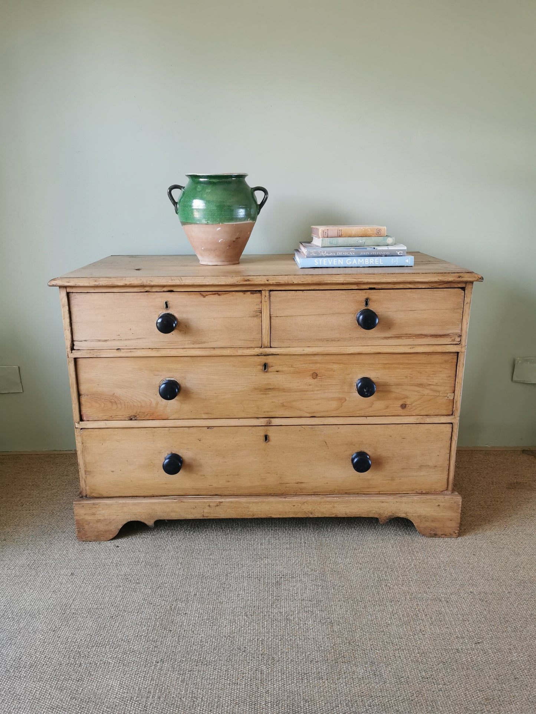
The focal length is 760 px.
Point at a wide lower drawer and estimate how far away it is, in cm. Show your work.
Position in the image: (267, 387)
Endpoints: (78, 390), (453, 384)
Apparent span = √((453 − 78)² + (390 − 384)²) = 375 px
Physical span ≈ 95.9 cm
Depth = focal length × physical span ÷ apparent span = 760 × 95.9 ÷ 375 = 194.4 cm
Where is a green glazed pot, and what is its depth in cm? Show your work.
Position in the image: (217, 215)
Endpoints: (211, 173), (224, 264)
Apparent span = √((224 − 211)² + (264 − 173)²) = 92 px
Physical span ≈ 23.9 cm
Depth = focal length × physical span ÷ apparent span = 760 × 23.9 ÷ 92 = 197.4 cm
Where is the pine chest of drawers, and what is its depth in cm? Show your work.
Position in the image: (263, 388)
Endpoints: (71, 388), (460, 392)
Apparent span = √((460 − 71)² + (392 − 388)²) = 389 px
Physical span ≈ 99.9 cm
Depth = focal length × physical span ÷ apparent span = 760 × 99.9 ÷ 389 = 195.2 cm
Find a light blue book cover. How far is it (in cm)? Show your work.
Position in the image: (354, 262)
Endpoints: (293, 258), (412, 262)
Apparent span = √((412 − 293)² + (262 − 258)²) = 119 px
Physical span ≈ 30.6 cm
Depth = focal length × physical span ÷ apparent span = 760 × 30.6 ÷ 119 = 195.4 cm
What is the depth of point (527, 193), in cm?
231.9
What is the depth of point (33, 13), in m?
2.143
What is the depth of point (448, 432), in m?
1.979
